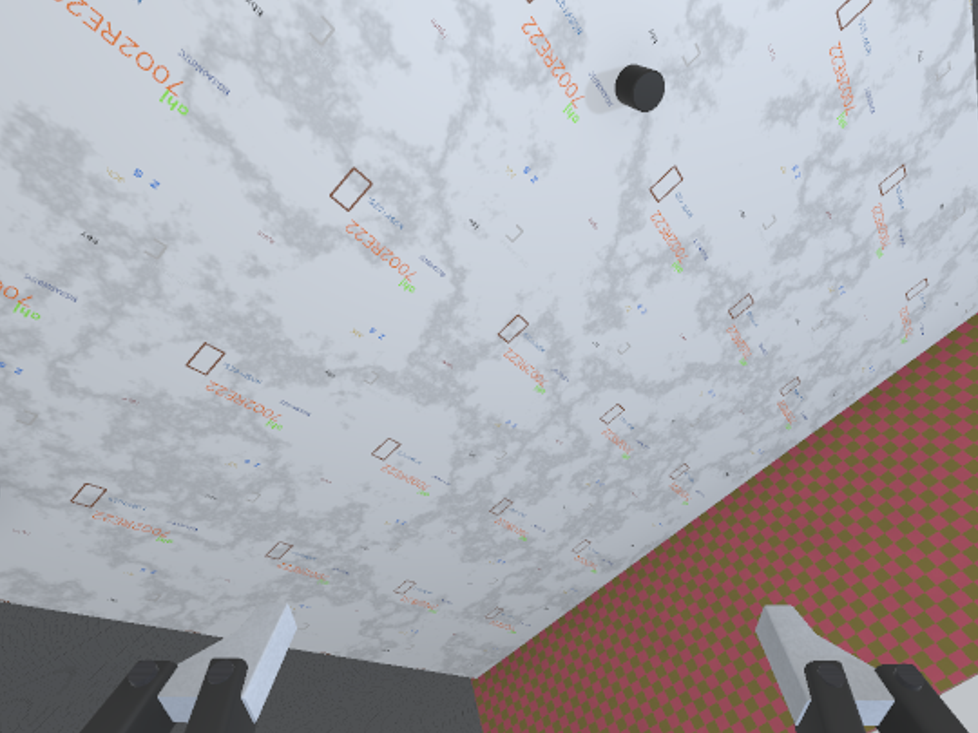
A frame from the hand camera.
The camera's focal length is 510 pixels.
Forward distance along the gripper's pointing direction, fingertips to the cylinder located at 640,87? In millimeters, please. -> 325
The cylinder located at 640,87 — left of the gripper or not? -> no
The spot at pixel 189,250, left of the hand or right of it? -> left
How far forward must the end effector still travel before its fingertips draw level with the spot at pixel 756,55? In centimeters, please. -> 38.2
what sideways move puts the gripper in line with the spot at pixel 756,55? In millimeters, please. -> 167 right
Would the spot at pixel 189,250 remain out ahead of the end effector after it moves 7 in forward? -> yes
